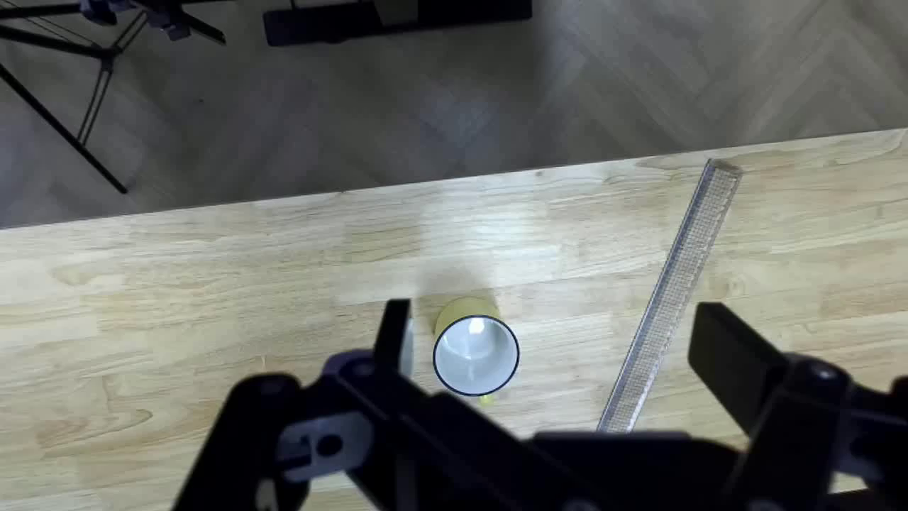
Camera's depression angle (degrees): 76
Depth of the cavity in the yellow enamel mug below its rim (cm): 8
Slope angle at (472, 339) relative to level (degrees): 2
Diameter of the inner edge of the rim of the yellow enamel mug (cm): 9
